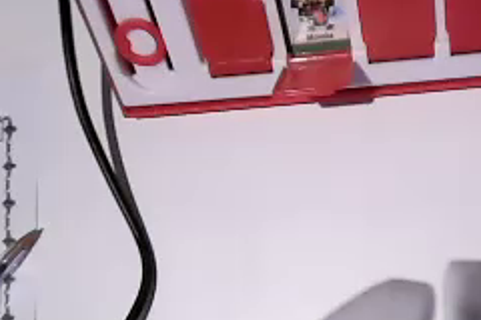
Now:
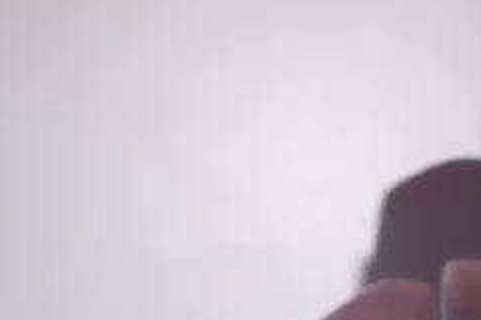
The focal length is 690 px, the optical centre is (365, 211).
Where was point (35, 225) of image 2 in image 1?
[221, 198]
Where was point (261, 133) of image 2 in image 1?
[299, 164]
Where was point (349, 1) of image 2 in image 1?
[327, 123]
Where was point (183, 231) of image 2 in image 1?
[272, 197]
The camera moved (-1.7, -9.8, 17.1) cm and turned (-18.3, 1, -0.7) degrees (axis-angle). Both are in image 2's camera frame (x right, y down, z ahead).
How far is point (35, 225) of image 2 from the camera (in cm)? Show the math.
Same point in image 1: (221, 198)
Lens distortion: small
Corrected for the turn = (221, 198) rotated by (18.3, -1, 0.7) degrees = (201, -34)
Disparity in y = -34 - 225 = -259 px
Pixels from centre = -34 - 211 = -245 px
Depth = (focal length · move down - pixels from centre · move ahead) / disparity = (690 · (-9.8) - (-245) · 17.1) / (-259) = (-6762 - (-4189.5)) / (-259) = -2572.5 / (-259) = 9.9 cm
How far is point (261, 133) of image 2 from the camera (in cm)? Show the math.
Same point in image 1: (299, 164)
Lens distortion: small
Corrected for the turn = (299, 164) rotated by (18.3, -1, 0.7) degrees = (283, -72)
Disparity in y = -72 - 133 = -205 px
Pixels from centre = -72 - 211 = -283 px
Depth = (focal length · move down - pixels from centre · move ahead) / disparity = (690 · (-9.8) - (-283) · 17.1) / (-205) = (-6762 - (-4839.3)) / (-205) = -1922.7 / (-205) = 9.4 cm
